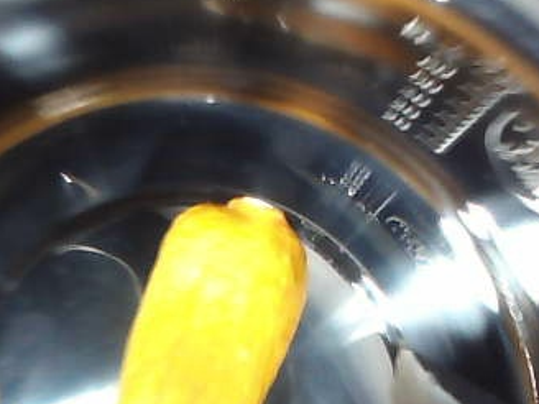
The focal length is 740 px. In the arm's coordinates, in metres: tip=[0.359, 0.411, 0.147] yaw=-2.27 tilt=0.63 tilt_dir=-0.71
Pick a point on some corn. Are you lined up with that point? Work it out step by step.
Corn: pixel (189, 399)
Spot straight below the gripper: (190, 374)
Offset right in the image ≈ 0.000 m
Offset up in the image ≈ -0.006 m
Image right, in the arm's axes = (cos(yaw), sin(yaw)) = (cos(-2.27), sin(-2.27)) = (-0.644, -0.765)
Image up, in the arm's axes = (-sin(yaw), cos(yaw)) = (0.765, -0.644)
Move = offset right * image right + offset up * image up = 0.000 * (-0.644, -0.765) + (-0.006) * (0.765, -0.644) = (-0.005, 0.004) m
Goal = tip + move = (0.359, 0.411) + (-0.005, 0.004) = (0.354, 0.415) m
Distance to move = sqrt((-0.005)^2 + 0.004^2) = 0.006 m
Lined up (within 0.02 m)? 0.006 < 0.02, so yes
